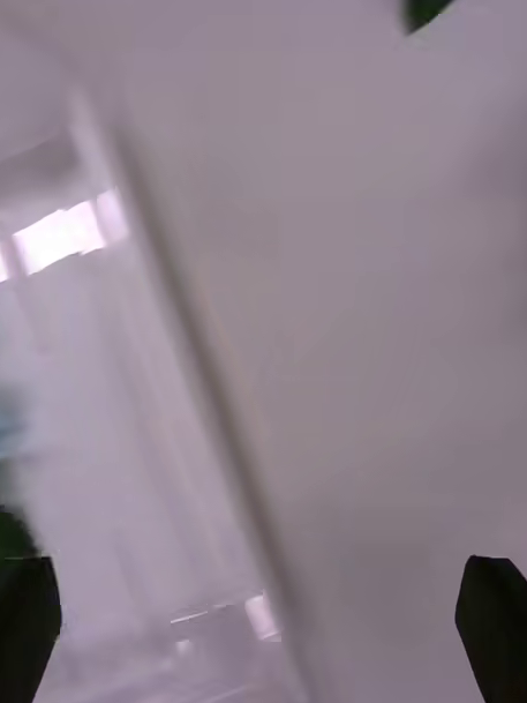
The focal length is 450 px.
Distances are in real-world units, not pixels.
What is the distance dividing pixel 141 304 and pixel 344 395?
0.127 meters

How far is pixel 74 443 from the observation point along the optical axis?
25.5 cm

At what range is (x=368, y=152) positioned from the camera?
26.0 cm

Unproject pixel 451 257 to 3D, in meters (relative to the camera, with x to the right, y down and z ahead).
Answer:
(0.110, -0.055, 0.265)

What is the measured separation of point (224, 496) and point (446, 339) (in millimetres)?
159

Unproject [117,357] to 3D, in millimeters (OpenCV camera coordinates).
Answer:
(-83, 3, 256)

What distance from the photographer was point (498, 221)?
10.45 inches

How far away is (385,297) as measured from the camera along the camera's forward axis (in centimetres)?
26.3

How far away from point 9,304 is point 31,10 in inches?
6.50

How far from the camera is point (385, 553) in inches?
10.51

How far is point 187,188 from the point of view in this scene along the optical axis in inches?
10.06

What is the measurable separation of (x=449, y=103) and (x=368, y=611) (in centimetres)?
30.3

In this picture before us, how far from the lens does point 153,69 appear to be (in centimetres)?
25.3

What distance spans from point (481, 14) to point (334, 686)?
40.6cm

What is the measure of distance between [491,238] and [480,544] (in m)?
0.182

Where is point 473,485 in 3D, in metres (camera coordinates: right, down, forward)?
(0.125, 0.079, 0.269)

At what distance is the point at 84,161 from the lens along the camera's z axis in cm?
25.2

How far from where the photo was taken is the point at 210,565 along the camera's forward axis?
0.857ft
